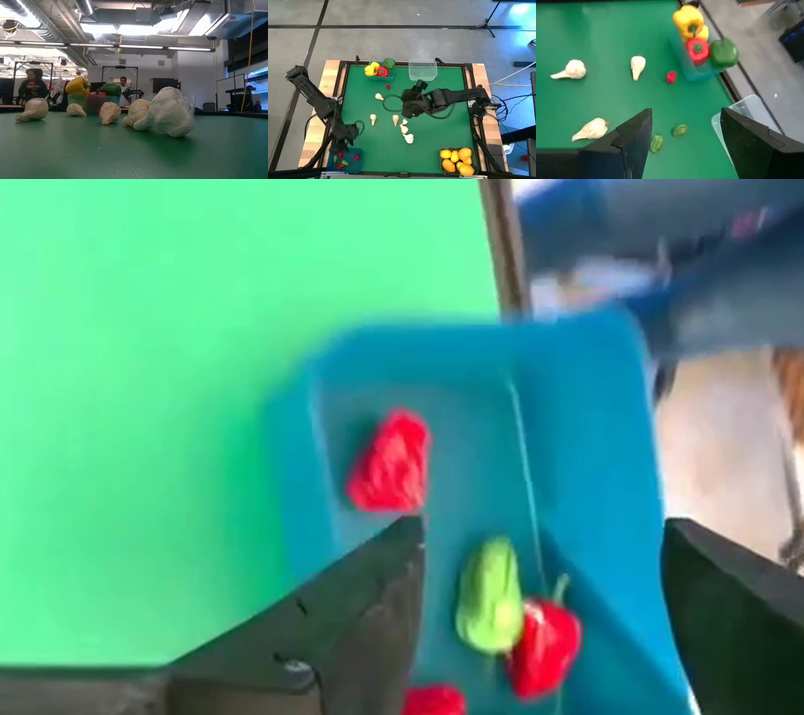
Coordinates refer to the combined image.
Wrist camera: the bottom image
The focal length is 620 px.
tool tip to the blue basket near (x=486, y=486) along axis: 140 mm
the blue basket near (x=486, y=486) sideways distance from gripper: Left: 4 mm
